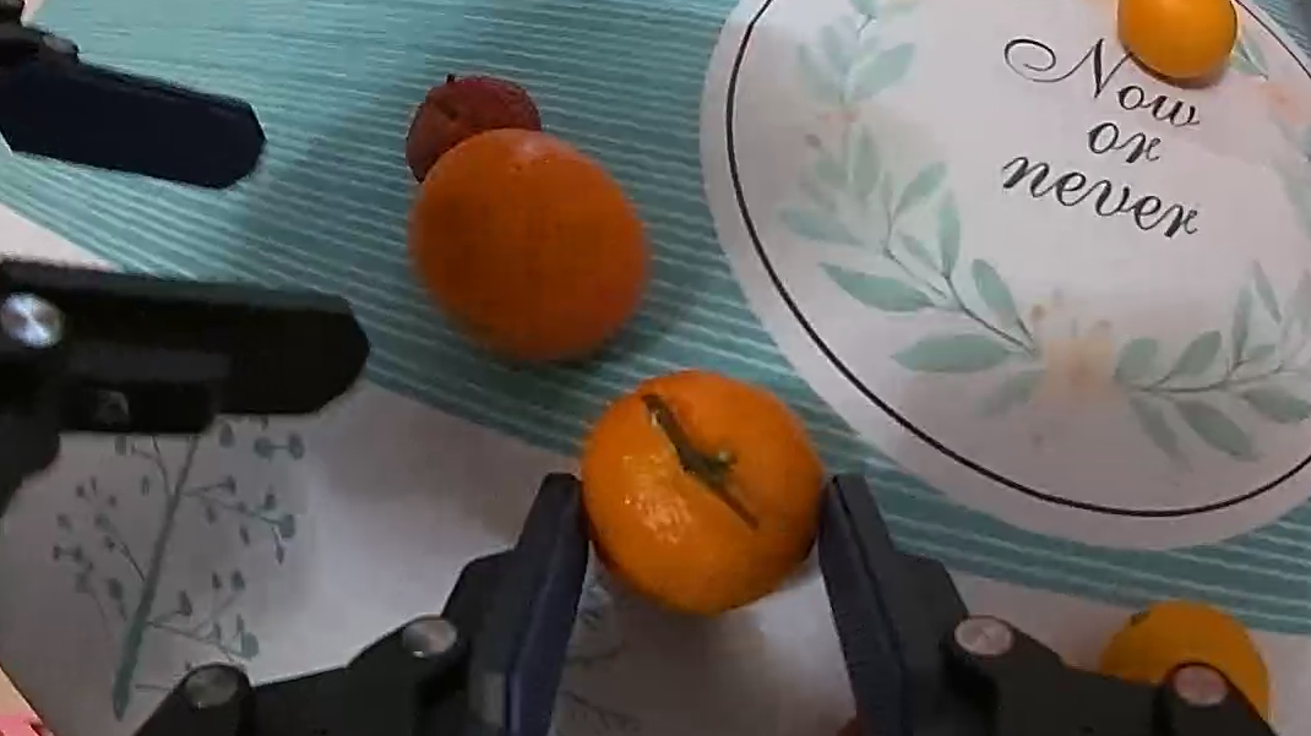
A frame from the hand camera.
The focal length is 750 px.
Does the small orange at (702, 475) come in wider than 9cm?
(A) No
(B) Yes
A
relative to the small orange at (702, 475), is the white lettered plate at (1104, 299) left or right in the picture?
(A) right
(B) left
A
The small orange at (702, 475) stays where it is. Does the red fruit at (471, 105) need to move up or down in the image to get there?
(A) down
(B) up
A
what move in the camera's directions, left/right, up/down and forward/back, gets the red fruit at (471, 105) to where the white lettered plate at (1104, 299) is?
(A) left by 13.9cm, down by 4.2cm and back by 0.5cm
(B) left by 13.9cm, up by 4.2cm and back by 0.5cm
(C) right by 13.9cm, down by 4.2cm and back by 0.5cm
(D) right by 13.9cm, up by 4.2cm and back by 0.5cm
C
